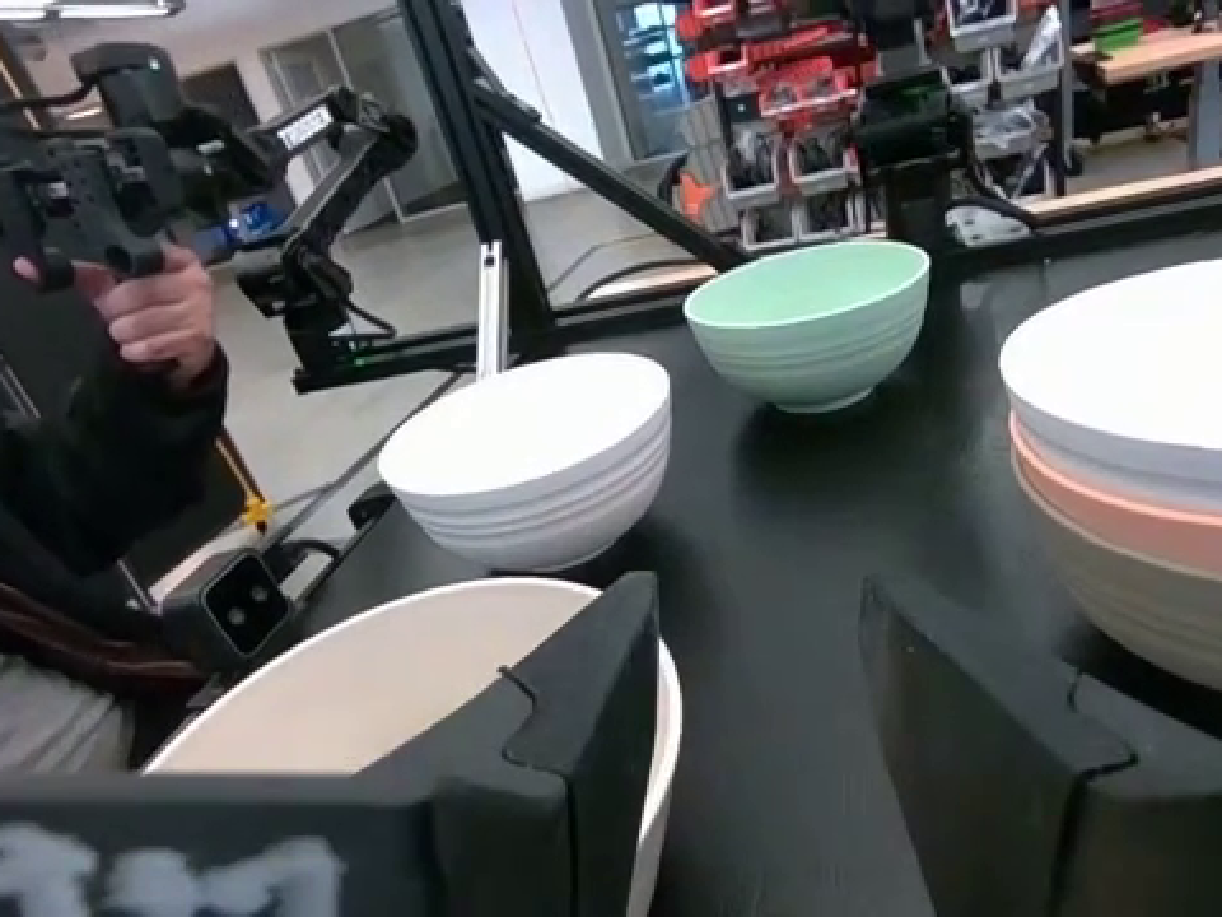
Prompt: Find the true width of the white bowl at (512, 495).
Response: The breadth of the white bowl at (512, 495) is about 128 millimeters.

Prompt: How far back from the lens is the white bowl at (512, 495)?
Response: Measured from the camera, the white bowl at (512, 495) is 357 millimeters away.

